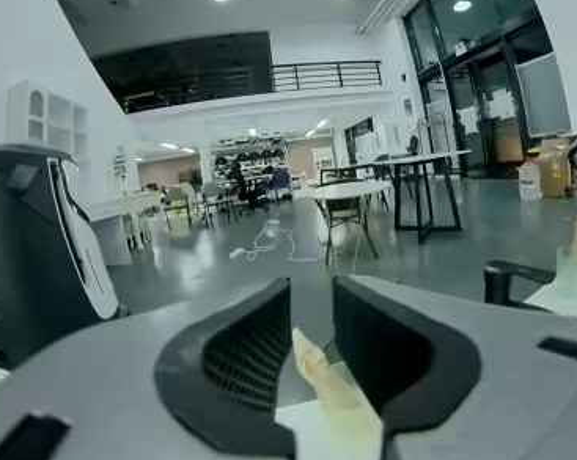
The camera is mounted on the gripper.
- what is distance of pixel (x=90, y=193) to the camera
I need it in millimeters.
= 2396
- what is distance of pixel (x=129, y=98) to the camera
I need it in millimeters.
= 5300
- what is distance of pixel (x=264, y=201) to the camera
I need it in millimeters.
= 5856
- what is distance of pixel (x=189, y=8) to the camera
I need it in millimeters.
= 4295
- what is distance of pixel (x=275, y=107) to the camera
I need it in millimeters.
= 5445
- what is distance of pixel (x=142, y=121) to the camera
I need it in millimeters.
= 5126
